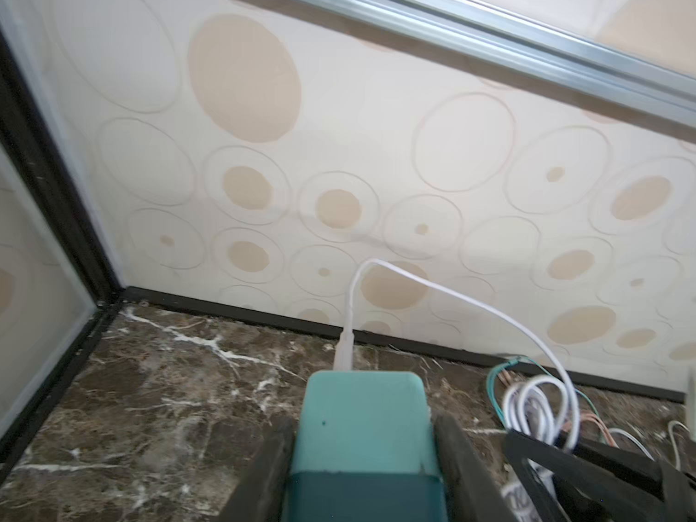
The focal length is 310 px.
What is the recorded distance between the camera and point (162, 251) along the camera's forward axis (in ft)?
1.510

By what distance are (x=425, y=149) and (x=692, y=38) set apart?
0.735 feet

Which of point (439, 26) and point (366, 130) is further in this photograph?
point (366, 130)

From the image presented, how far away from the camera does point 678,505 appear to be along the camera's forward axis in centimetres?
16.0

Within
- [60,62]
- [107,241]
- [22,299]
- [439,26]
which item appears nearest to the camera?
[439,26]

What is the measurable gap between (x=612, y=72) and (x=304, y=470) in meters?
0.334

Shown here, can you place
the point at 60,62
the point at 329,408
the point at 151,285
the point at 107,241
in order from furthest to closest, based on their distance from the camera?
the point at 151,285
the point at 107,241
the point at 60,62
the point at 329,408

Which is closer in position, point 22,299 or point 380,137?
point 380,137

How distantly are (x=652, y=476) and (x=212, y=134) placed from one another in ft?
1.434

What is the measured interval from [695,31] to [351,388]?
37.4 cm

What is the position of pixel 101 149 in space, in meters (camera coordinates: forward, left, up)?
(0.358, 0.274, 0.116)

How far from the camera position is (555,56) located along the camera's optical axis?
0.237 m

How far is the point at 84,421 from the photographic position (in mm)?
372

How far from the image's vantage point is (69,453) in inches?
13.84

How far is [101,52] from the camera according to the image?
29.0 centimetres

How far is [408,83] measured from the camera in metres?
0.284

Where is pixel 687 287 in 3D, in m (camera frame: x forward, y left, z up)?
(0.429, -0.498, -0.036)

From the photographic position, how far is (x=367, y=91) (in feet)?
0.960

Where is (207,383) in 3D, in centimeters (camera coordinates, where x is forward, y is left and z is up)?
(42.5, 18.7, -15.4)

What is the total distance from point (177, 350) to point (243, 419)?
0.436 ft

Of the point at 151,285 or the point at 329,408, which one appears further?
the point at 151,285

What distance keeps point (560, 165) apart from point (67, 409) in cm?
61.7

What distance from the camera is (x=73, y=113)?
1.087 feet
